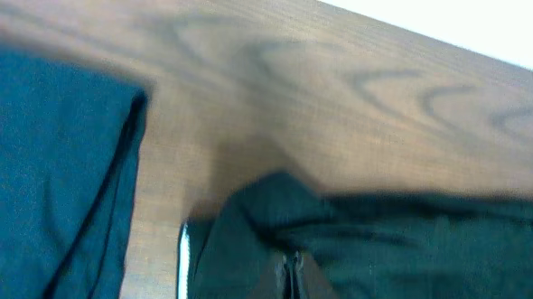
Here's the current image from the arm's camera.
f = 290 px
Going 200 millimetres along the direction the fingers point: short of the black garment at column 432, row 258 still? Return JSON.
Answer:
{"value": false}
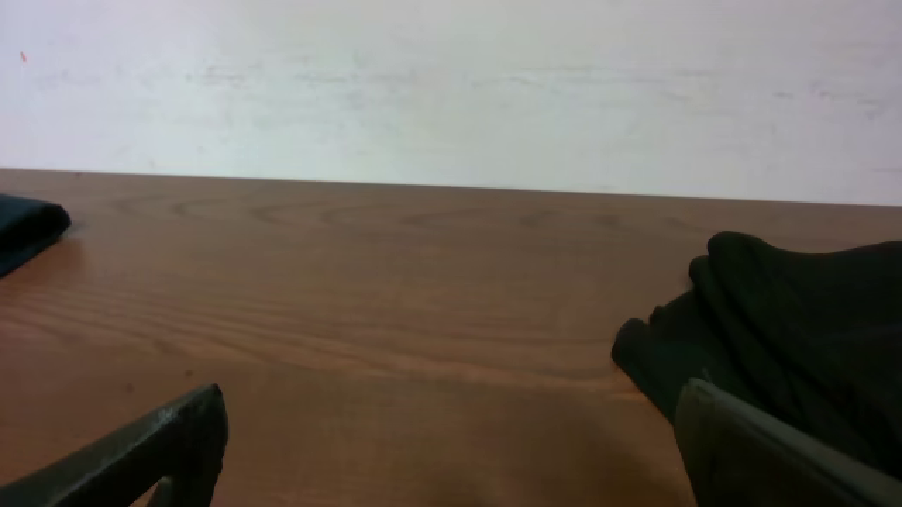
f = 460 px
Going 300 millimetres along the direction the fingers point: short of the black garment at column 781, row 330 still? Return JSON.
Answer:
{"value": false}
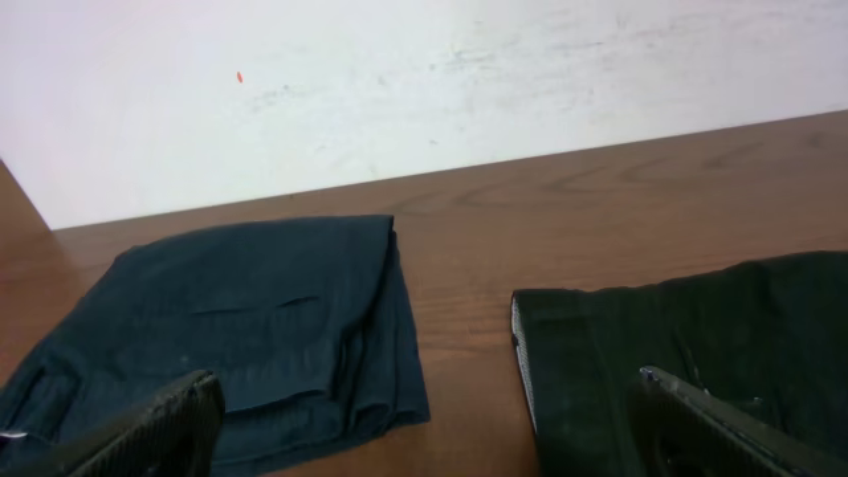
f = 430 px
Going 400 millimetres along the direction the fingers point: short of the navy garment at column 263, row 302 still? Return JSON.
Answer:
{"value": false}
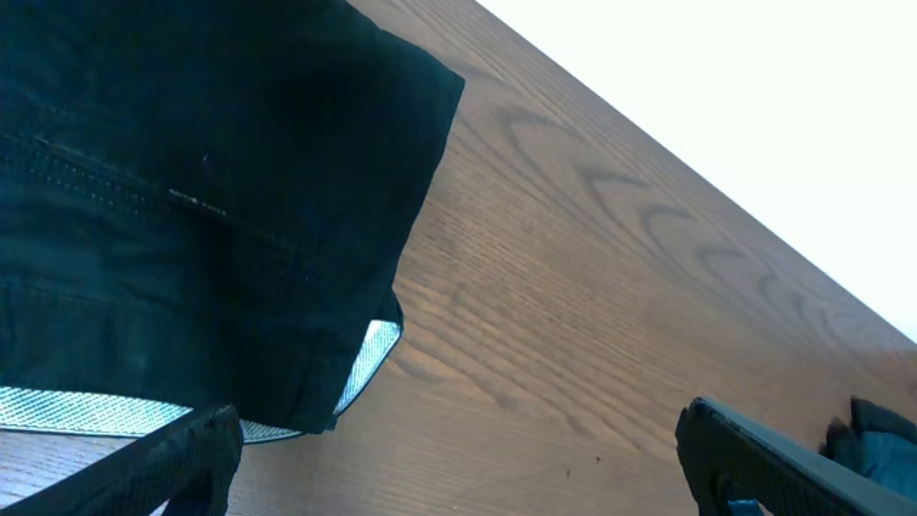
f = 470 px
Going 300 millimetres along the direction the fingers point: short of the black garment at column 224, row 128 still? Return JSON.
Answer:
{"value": false}
